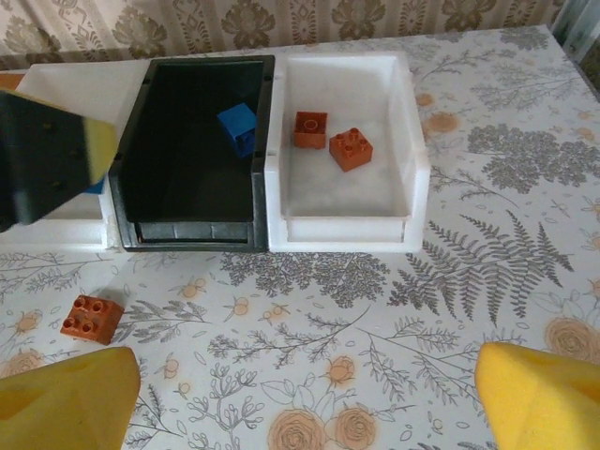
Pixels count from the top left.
Query: right of the claw: the blue brick seen at x=238, y=119?
A. No B. Yes
Result: A. No
Query: Would the hand remain short of the studs-up brick seen at x=92, y=319 following a 4.5 inches forward move along its axis?
A. Yes B. No
Result: A. Yes
Query: camera to the blue brick seen at x=238, y=119 distance pls
A. 14.3 inches B. 7.1 inches
Result: A. 14.3 inches
Query: Which way to the studs-up brick seen at x=92, y=319 from the tool tip, left or right?
A. left B. right
Result: A. left
